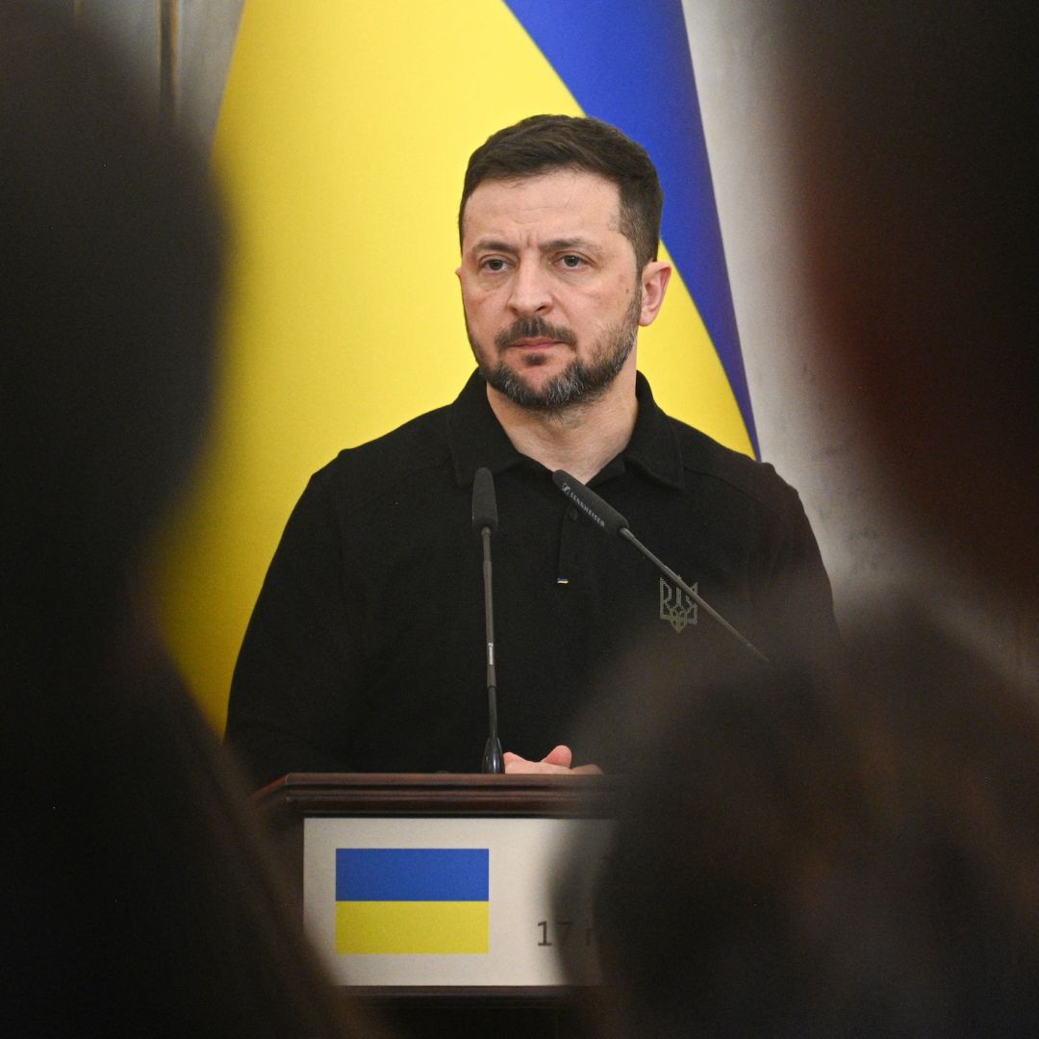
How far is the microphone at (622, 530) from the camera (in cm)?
438.7
